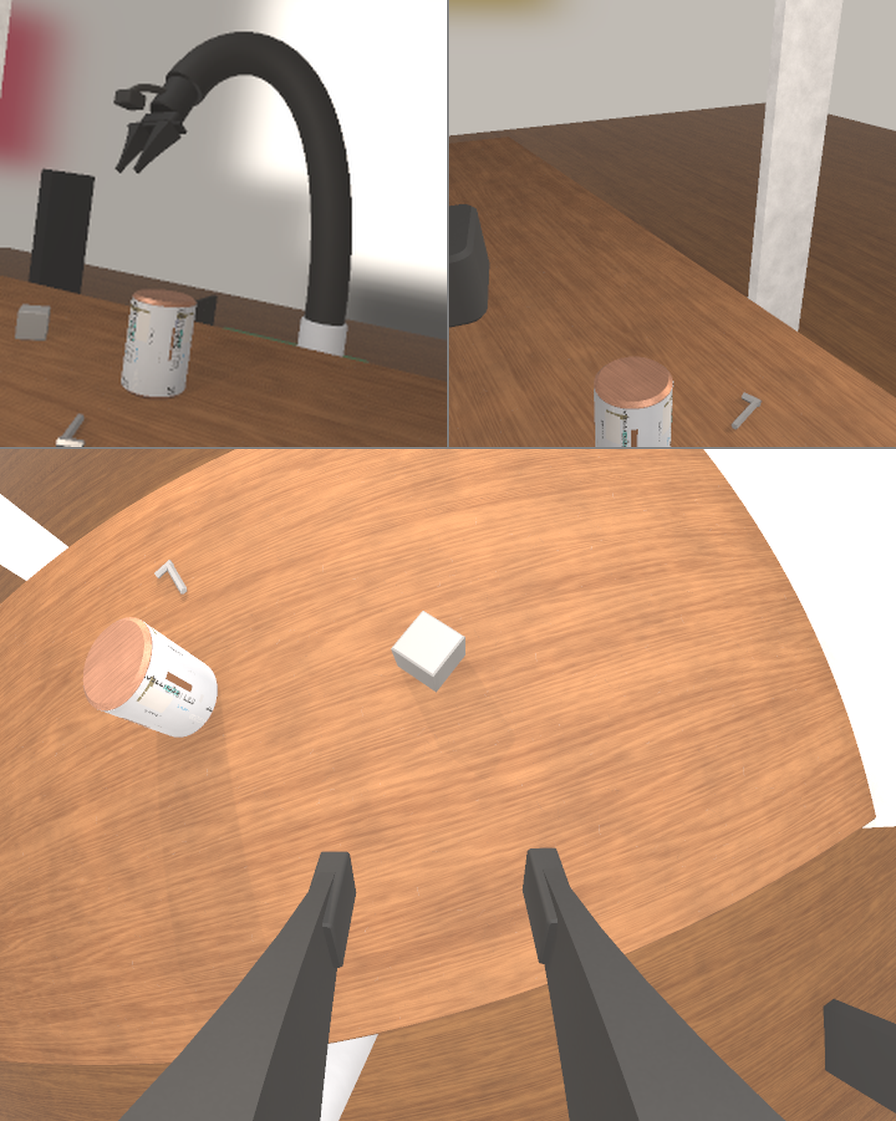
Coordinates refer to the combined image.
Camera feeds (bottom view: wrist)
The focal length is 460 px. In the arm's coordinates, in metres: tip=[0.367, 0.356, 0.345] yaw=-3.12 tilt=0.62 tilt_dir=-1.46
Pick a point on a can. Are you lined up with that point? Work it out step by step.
Can: pixel (148, 679)
Going straight down, the gripper lands at: (457, 844)
Offset right in the image: about -0.216 m
Offset up in the image: about 0.115 m
Image right, in the arm's axes = (cos(yaw), sin(yaw)) = (cos(-3.12), sin(-3.12)) = (-1.000, -0.022)
Image up, in the arm's axes = (-sin(yaw), cos(yaw)) = (0.022, -1.000)
Move = offset right * image right + offset up * image up = -0.216 * (-1.000, -0.022) + 0.115 * (0.022, -1.000) = (0.219, -0.110) m
Goal = tip + move = (0.367, 0.356) + (0.219, -0.110) = (0.586, 0.246) m
Distance to move = sqrt(0.219^2 + (-0.110)^2) = 0.245 m
Lined up (within 0.02 m)? 0.245 >= 0.02, so no
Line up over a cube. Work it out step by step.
Cube: pixel (429, 651)
Going straight down, the gripper lands at: (457, 844)
Offset right in the image: about -0.017 m
Offset up in the image: about 0.141 m
Image right, in the arm's axes = (cos(yaw), sin(yaw)) = (cos(-3.12), sin(-3.12)) = (-1.000, -0.022)
Image up, in the arm's axes = (-sin(yaw), cos(yaw)) = (0.022, -1.000)
Move = offset right * image right + offset up * image up = -0.017 * (-1.000, -0.022) + 0.141 * (0.022, -1.000) = (0.020, -0.141) m
Goal = tip + move = (0.367, 0.356) + (0.020, -0.141) = (0.387, 0.215) m
Distance to move = sqrt(0.020^2 + (-0.141)^2) = 0.142 m
Already lined up (within 0.02 m)? 0.142 >= 0.02, so no
